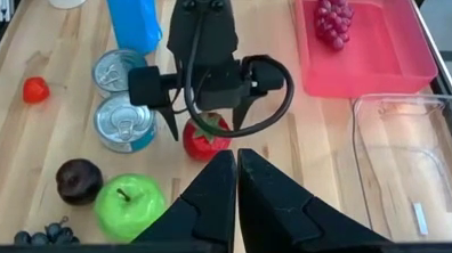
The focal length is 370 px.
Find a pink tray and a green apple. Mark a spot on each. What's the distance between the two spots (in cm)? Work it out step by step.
Pink tray: pixel (385, 63), depth ≈ 62.3 cm
Green apple: pixel (131, 201), depth ≈ 40.8 cm
Difference in the image plane ≈ 42.2 cm
Depth difference = 62.3 − 40.8 = 21.5 cm
Distance = √(difference in the image plane² + depth difference²) = √(42.2² + 21.5²) = 47.4 cm
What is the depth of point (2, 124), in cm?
54.1
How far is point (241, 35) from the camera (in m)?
0.66
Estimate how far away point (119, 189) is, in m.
0.41
